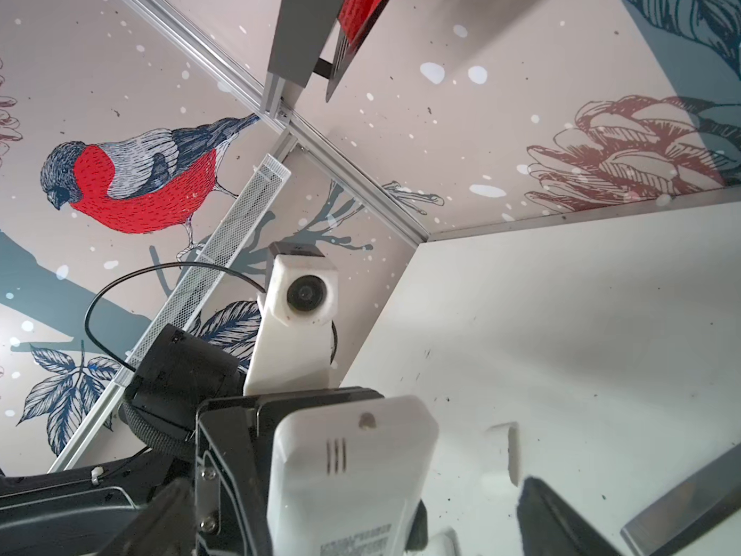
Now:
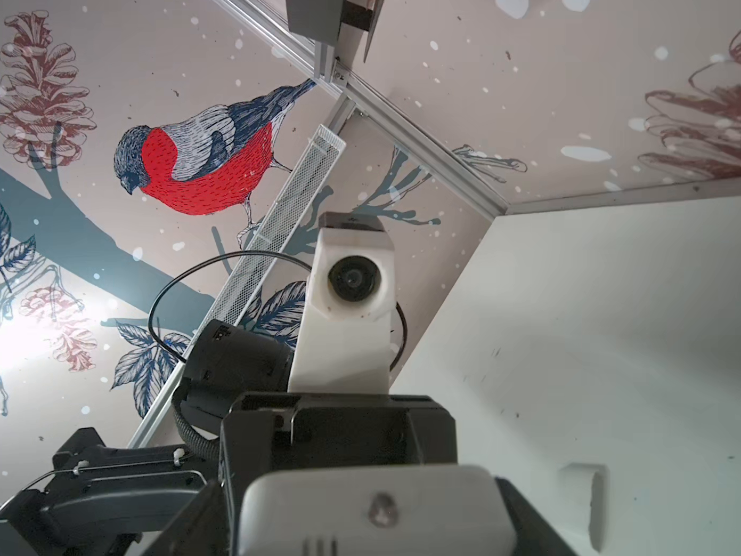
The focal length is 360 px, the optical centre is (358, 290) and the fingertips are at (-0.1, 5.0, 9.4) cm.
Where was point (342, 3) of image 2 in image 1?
[317, 58]
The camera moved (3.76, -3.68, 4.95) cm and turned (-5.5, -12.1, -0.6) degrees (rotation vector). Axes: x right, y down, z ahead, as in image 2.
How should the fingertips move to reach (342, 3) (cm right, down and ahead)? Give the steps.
Match in image 1: (317, 58)
Lens distortion: small
With the camera's turn undone = (317, 58) rotated by (5.5, 12.1, 0.6) degrees = (396, 6)
Disparity in x = 396 − 342 = 54 px
Pixels from centre = 396 − 358 = 38 px
Depth = (focal length × move right − pixels from centre × move ahead) ÷ disparity = (360 × 3.76 − 38 × 4.95) ÷ 54 = (1353.6 − 188.1) ÷ 54 = 1165.5 ÷ 54 = 21.6 cm
Right of the camera ≈ -1.0 cm
Down from the camera ≈ -16.2 cm
From the fingertips = (right, down, depth) − fingertips = (-1.0, -16.2, 21.6) − (-0.1, 5.0, 9.4) = (-0.9, -21.2, 12.2) cm
Between the fingers? no
